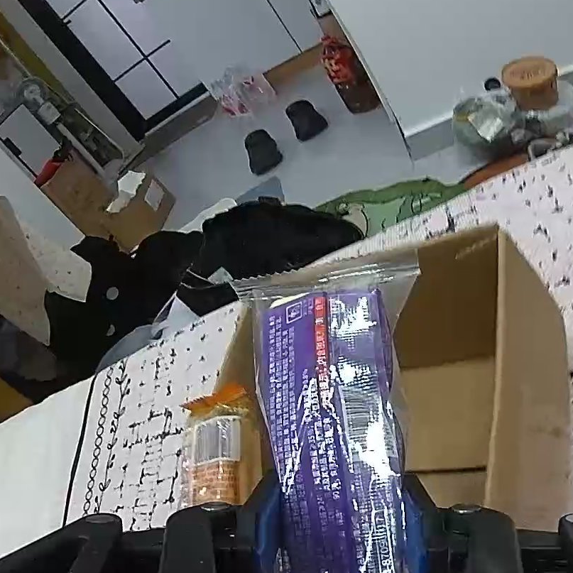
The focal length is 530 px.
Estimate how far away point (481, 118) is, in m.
1.088
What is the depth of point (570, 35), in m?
1.067
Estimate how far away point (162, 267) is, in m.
1.420
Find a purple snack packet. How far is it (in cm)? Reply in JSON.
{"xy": [326, 344], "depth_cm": 14.1}
